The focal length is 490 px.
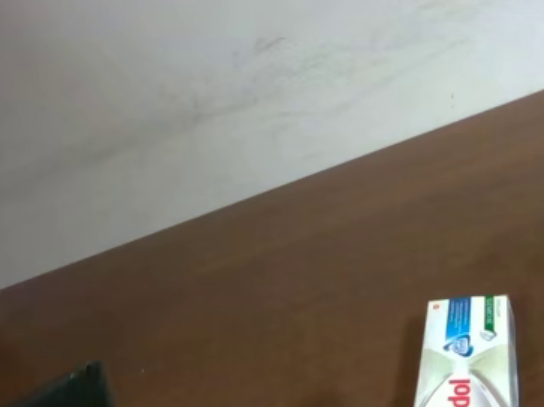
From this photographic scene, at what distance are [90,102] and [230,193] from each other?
0.639 feet

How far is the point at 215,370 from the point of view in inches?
15.19

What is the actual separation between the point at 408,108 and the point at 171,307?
0.359m

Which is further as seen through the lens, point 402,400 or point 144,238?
point 144,238

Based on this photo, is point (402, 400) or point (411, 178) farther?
point (411, 178)

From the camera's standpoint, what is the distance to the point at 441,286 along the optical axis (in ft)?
1.156

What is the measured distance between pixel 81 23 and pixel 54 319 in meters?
0.331

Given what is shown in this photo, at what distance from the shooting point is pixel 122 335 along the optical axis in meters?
0.491

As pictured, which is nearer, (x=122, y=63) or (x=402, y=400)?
(x=402, y=400)

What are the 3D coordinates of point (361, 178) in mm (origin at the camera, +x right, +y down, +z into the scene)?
(107, -29, 563)

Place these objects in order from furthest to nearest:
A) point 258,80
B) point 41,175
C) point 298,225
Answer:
point 41,175 → point 258,80 → point 298,225

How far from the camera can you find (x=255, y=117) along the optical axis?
60.9 centimetres

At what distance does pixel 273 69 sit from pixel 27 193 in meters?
0.354

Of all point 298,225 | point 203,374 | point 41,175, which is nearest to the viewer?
point 203,374

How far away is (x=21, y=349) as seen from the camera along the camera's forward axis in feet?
1.825

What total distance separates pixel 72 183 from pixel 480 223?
0.505 meters

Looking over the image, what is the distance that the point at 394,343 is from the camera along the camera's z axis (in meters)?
0.325

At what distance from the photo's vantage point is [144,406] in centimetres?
38.7

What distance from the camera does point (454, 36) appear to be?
55.1cm

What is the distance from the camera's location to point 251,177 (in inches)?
25.29

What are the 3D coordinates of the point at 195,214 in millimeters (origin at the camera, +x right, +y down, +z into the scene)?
(-97, 15, 670)

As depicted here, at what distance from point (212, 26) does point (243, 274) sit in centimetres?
28.4

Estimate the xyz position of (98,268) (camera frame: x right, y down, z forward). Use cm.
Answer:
(-21.6, 8.3, 65.9)
